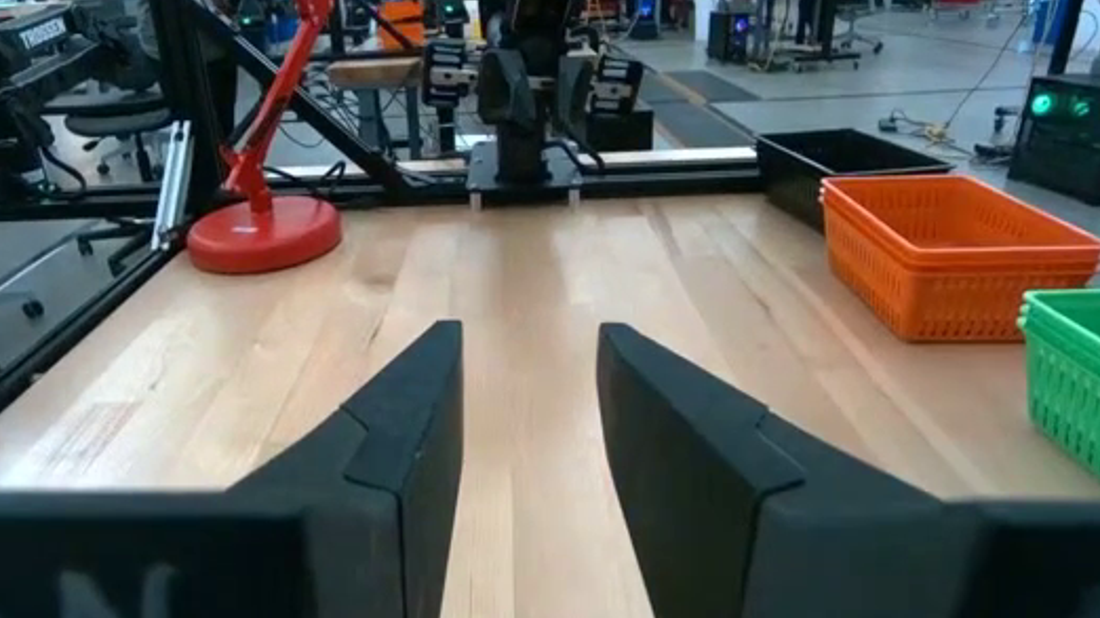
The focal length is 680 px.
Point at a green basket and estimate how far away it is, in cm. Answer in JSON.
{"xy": [1082, 323], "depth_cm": 34.6}
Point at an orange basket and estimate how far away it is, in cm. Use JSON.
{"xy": [921, 281], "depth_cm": 42.4}
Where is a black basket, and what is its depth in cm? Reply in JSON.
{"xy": [841, 144], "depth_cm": 65.5}
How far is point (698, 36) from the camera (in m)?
5.513
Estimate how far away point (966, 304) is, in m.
0.426
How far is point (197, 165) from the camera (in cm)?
72.3
